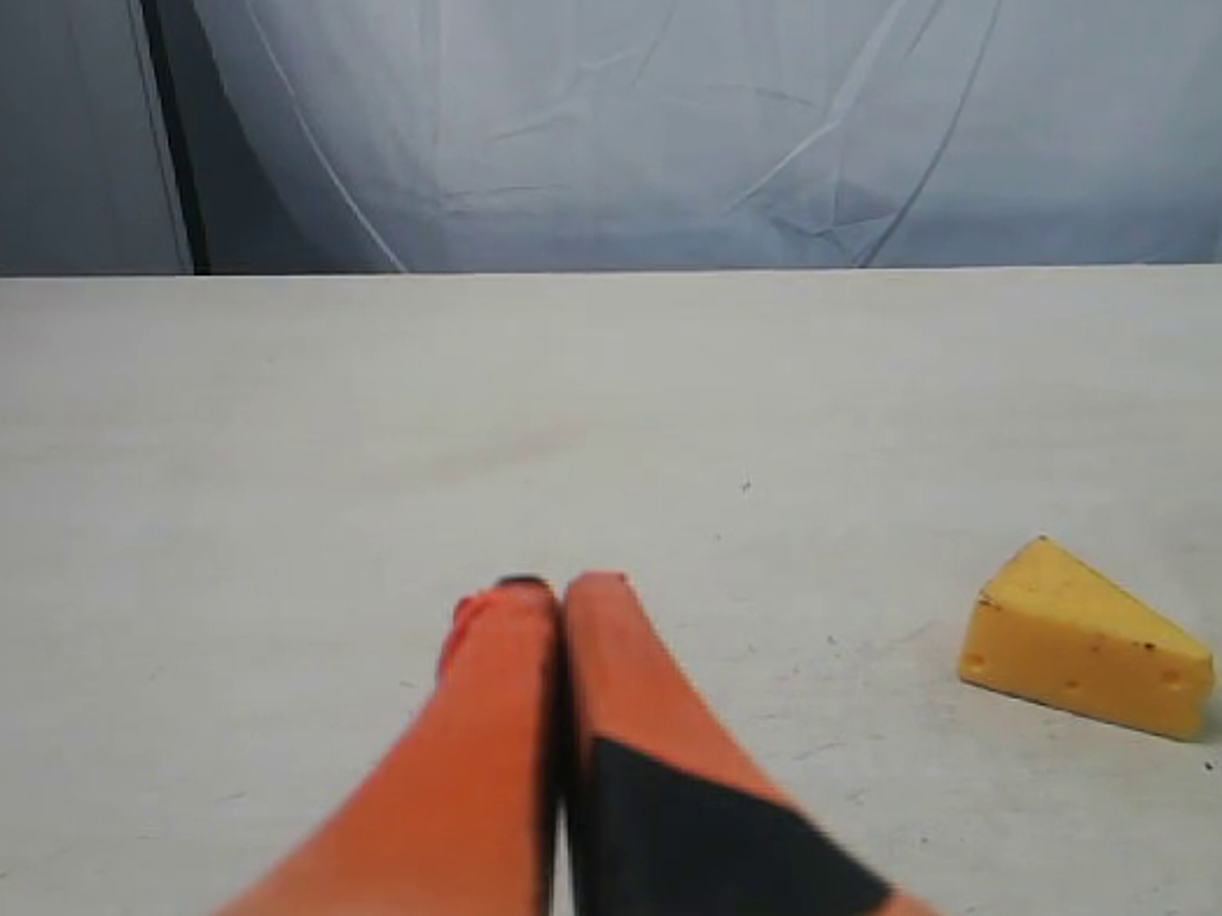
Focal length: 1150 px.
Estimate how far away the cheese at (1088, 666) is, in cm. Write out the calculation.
Actual size ≈ 4.2 cm
Edges: (1076, 711), (1112, 583)
Size in the image = sqrt((1112 - 1076)^2 + (711 - 583)^2) = 133 px
Distance = focal length * actual size / size in the image = 1150 * 4.2 / 133 = 36.3 cm
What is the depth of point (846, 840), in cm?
32.7
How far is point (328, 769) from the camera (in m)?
0.35
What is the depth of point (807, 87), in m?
0.68
